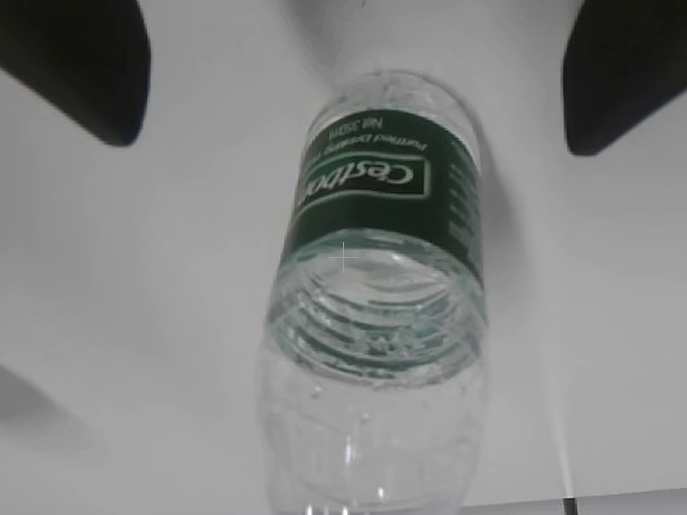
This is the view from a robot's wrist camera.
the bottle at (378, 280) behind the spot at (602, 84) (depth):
5.1 cm.
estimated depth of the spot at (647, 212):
24.4 cm.
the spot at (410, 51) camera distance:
20.5 cm.
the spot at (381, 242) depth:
15.1 cm.
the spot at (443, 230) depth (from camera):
15.8 cm.
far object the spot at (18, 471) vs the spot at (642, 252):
The spot at (18, 471).
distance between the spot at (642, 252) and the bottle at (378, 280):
15.6 cm.
